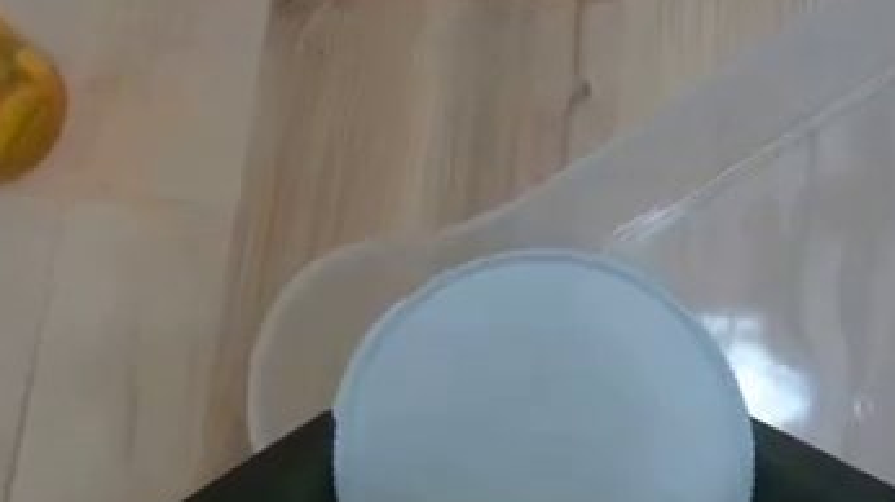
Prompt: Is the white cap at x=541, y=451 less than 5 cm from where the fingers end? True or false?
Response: true

